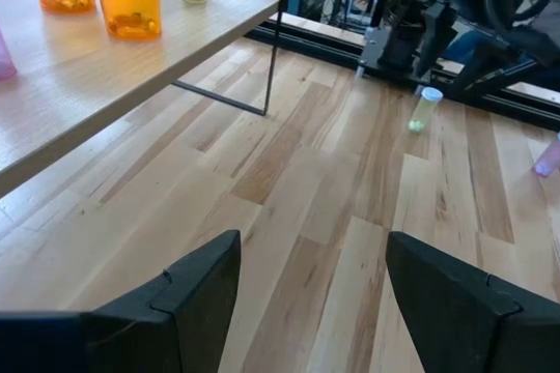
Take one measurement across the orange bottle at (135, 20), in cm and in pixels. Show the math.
Real span ≈ 3.7 cm
Edges: (105, 20), (160, 20)
Apparent span = 160 - 105 = 55 px
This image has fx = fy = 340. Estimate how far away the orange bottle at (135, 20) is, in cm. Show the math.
Distance from the camera = focal length * real span / apparent span = 340 * 3.7 / 55 = 22.9 cm
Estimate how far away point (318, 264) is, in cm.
30.7
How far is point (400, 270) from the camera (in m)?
0.10
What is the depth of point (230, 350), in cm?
24.3
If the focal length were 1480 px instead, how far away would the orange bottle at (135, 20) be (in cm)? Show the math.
Distance from the camera = focal length * real span / apparent span = 1480 * 3.7 / 55 = 99.6 cm
